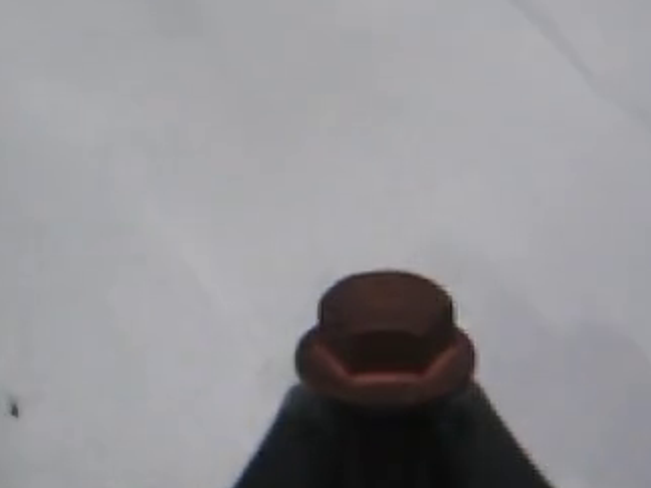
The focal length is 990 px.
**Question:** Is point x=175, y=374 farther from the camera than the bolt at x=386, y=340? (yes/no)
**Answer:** Yes

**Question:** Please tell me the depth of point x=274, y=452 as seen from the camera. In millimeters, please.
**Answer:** Roughly 99mm

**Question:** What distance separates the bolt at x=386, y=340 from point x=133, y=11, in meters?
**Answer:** Roughly 0.484m

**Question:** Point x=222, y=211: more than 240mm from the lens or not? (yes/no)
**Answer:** Yes

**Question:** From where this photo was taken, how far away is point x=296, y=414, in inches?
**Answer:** Roughly 4.2in

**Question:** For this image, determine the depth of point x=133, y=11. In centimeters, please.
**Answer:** Roughly 54.9cm

